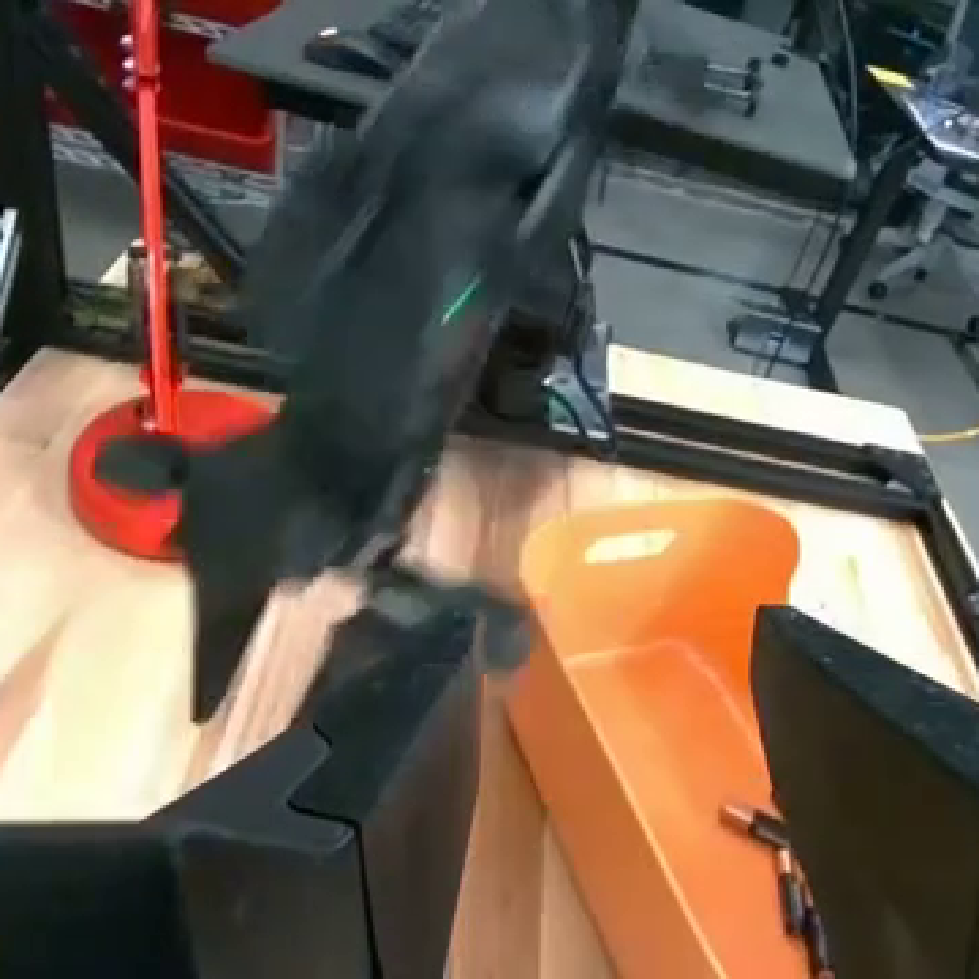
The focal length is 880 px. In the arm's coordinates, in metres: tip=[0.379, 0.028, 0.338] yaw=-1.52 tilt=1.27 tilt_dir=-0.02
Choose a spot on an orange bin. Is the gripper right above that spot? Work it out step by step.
Orange bin: pixel (643, 588)
Where the gripper would land: below the image
Offset right in the image ≈ 0.114 m
Offset up in the image ≈ 0.312 m
Image right, in the arm's axes = (cos(yaw), sin(yaw)) = (cos(-1.52), sin(-1.52)) = (0.051, -0.999)
Image up, in the arm's axes = (-sin(yaw), cos(yaw)) = (0.999, 0.051)
Move = offset right × image right + offset up × image up = 0.114 × (0.051, -0.999) + 0.312 × (0.999, 0.051) = (0.318, -0.098) m
Target = tip + move = (0.379, 0.028) + (0.318, -0.098) = (0.697, -0.070) m
Length of the move = √(0.318² + (-0.098)²) = 0.333 m
Lined up (within 0.02 m)? 0.333 ≥ 0.02, so no
